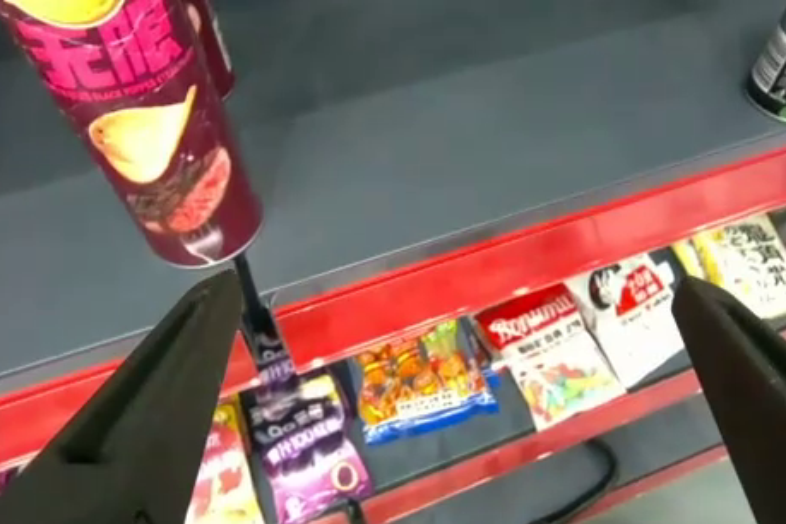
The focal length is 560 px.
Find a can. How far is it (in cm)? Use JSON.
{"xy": [113, 50], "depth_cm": 20.3}
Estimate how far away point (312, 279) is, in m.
0.294
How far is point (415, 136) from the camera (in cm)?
35.3
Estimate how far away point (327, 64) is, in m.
0.397
